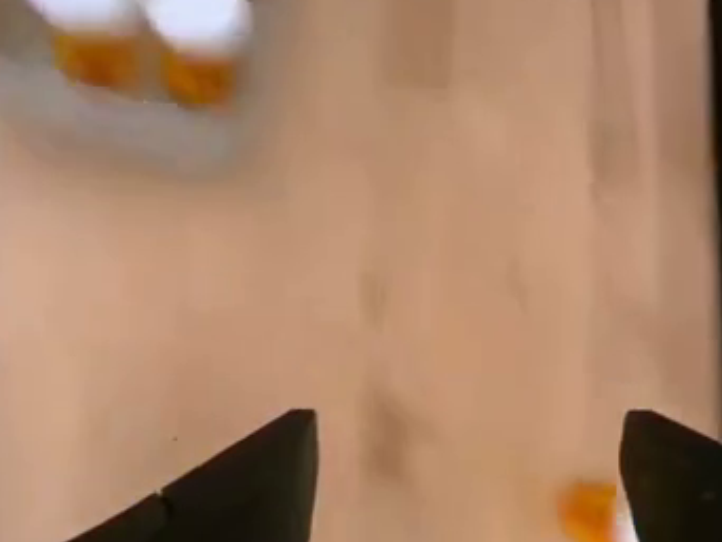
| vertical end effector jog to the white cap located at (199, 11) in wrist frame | Up: 8cm |
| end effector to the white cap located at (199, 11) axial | 25cm |
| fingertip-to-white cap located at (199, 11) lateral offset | Left: 10cm |
